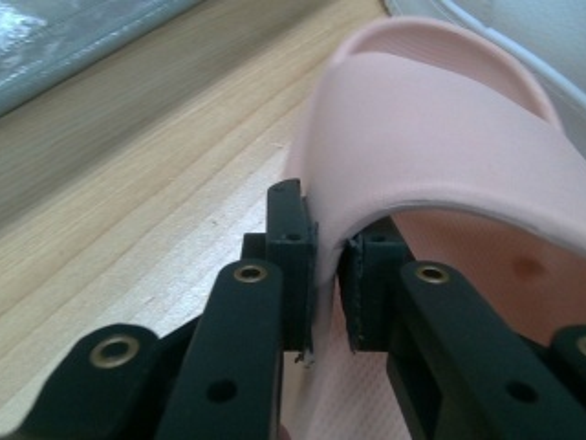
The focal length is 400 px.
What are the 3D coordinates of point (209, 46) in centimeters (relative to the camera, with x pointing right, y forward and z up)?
(-4.0, 19.2, 8.4)

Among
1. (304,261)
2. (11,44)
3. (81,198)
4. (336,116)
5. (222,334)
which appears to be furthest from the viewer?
(11,44)

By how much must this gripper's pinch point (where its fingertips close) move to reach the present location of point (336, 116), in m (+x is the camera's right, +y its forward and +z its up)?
(0.009, 0.019, 0.029)

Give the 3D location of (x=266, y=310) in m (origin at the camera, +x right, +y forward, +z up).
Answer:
(-0.004, 0.066, -0.015)

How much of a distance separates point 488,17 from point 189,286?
0.169m

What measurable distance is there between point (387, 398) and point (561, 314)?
0.187ft

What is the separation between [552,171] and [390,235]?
0.046 meters

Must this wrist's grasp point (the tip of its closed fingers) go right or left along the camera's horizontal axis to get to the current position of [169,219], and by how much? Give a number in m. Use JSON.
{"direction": "left", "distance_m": 0.051}

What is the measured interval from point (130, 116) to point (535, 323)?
0.169 metres

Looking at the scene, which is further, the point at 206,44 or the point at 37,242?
the point at 206,44

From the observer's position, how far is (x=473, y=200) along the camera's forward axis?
86 millimetres

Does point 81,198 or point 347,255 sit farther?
point 81,198

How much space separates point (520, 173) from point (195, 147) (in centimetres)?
12.0

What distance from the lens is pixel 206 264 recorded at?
14.2 centimetres

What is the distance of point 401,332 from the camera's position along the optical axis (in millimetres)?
77

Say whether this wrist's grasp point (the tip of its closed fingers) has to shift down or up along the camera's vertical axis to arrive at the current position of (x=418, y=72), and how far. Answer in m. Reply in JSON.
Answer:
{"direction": "up", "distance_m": 0.046}

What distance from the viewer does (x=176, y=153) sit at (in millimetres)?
162

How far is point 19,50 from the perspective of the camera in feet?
0.570

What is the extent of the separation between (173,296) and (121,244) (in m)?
0.027

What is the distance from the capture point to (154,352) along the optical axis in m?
0.060

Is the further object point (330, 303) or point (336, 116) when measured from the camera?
point (336, 116)

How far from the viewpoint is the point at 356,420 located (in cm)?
11.3

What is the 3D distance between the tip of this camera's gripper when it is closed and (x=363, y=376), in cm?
5.5

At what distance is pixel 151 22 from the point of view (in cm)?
19.0

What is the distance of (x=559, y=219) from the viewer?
8.4cm

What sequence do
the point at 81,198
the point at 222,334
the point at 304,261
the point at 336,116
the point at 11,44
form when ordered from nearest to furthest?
the point at 222,334 < the point at 304,261 < the point at 336,116 < the point at 81,198 < the point at 11,44

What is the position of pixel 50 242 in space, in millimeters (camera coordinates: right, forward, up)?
(-85, 138, -8)
